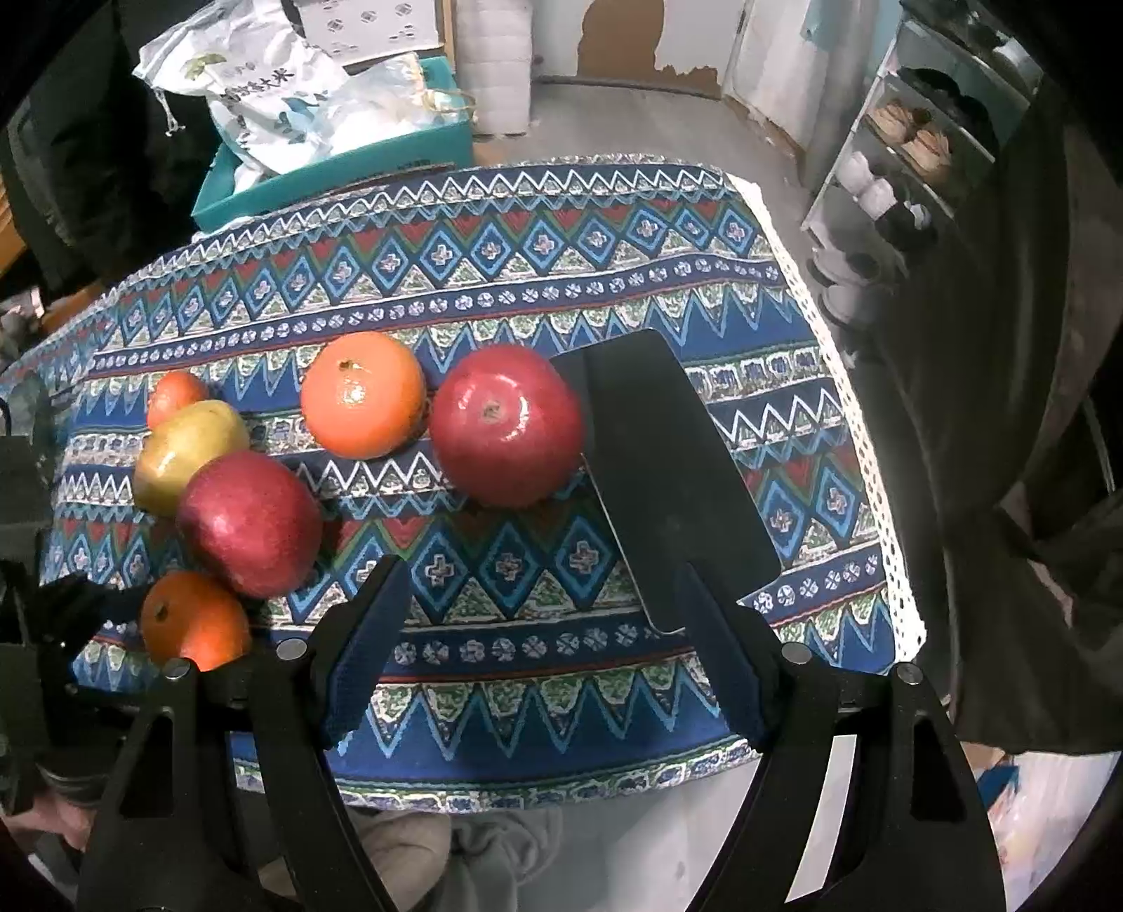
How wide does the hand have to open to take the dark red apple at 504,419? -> roughly 0.064 m
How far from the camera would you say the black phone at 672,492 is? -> roughly 0.207 m
